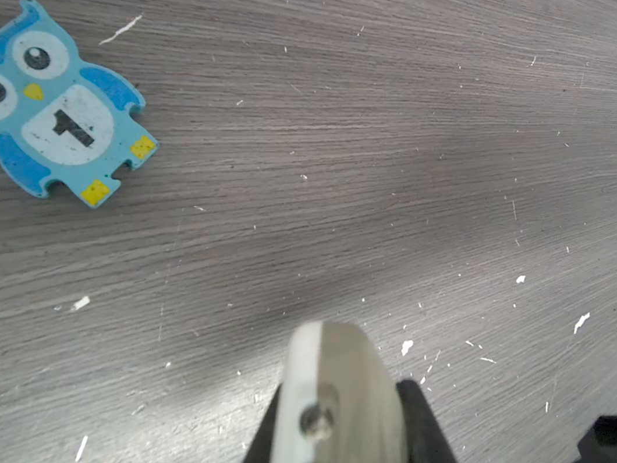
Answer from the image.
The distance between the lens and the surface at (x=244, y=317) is 21.9 centimetres.
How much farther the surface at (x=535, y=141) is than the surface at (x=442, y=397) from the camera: 5.0 centimetres.
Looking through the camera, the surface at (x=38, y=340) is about 17.9 centimetres away.
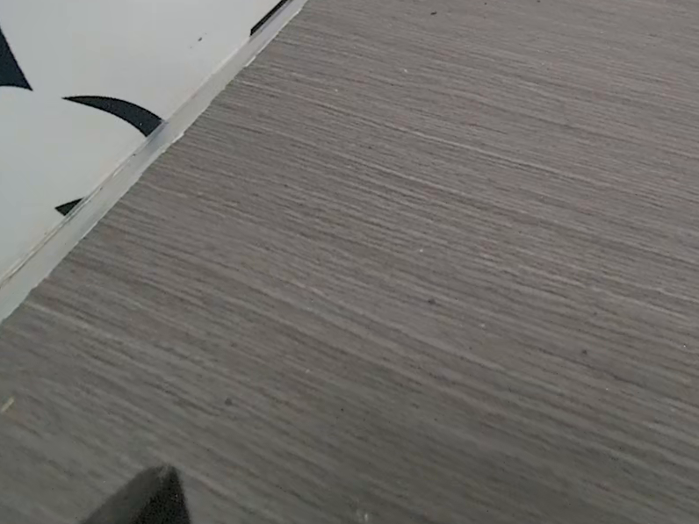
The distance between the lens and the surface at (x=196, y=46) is 37.0 centimetres.
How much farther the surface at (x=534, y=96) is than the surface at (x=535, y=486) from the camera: 9.2 centimetres.
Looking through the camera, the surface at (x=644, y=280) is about 20.4 centimetres away.
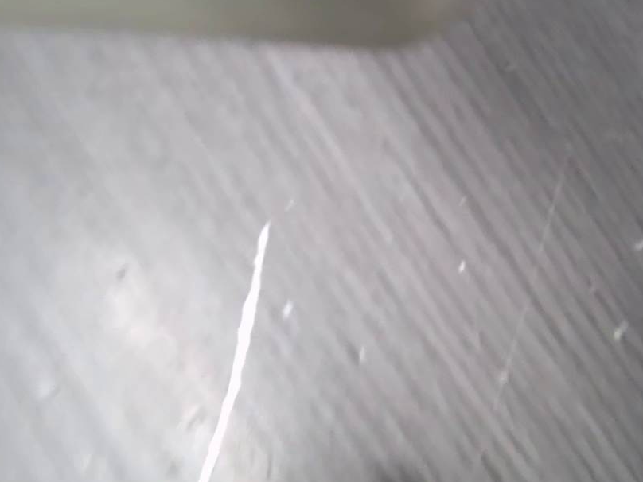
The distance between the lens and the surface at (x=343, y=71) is 11.4 centimetres.
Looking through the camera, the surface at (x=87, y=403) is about 11.4 centimetres away.
